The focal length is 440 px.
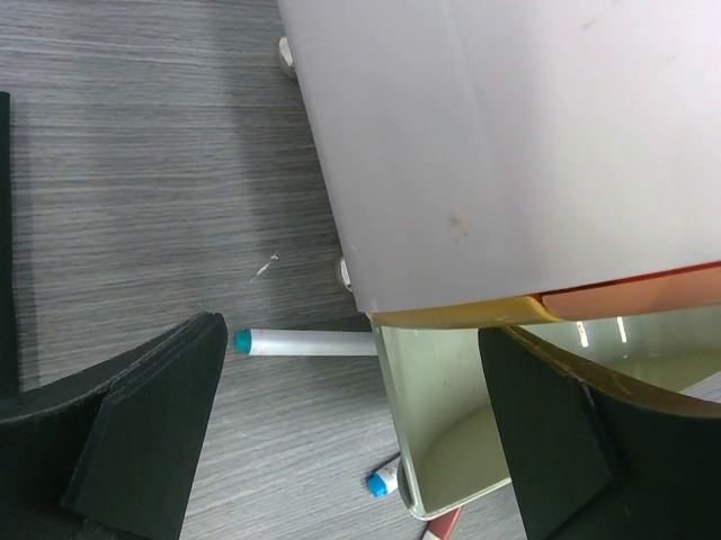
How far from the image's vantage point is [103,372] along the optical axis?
0.094 m

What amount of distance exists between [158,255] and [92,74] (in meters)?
0.094

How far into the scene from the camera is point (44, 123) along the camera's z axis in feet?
0.670

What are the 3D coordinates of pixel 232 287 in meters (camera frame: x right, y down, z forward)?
(-0.067, 0.008, 0.229)

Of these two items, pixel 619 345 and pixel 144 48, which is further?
pixel 619 345

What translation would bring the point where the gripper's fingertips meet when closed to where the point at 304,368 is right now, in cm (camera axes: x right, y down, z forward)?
(-2.7, 3.3, 8.9)

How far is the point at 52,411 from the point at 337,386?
182mm

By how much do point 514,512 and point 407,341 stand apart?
0.148 metres

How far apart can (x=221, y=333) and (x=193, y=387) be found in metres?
0.030

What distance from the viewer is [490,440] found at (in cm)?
20.2

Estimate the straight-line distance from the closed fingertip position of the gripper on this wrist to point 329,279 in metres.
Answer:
0.101

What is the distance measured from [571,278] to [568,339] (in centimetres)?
22.4

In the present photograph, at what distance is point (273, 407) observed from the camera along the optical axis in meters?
0.230

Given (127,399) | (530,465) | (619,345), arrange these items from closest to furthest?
(127,399), (530,465), (619,345)

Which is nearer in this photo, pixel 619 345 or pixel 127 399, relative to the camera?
pixel 127 399

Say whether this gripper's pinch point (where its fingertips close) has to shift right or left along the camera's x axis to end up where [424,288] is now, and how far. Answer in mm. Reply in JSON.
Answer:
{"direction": "right", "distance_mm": 19}

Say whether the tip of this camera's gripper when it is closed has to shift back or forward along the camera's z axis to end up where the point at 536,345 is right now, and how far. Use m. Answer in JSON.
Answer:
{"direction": "back", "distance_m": 0.037}

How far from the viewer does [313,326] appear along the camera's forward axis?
242 mm

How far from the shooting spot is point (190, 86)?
0.231 m

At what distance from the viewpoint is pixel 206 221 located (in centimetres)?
22.7

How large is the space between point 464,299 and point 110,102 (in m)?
0.207

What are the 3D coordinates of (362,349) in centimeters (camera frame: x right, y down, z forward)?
(0.0, 4.2, 24.4)

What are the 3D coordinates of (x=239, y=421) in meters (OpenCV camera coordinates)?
(-0.062, 0.075, 0.223)

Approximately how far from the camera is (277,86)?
24.8 centimetres

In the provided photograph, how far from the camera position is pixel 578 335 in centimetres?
27.9

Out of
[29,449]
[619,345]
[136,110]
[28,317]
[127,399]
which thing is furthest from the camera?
[619,345]
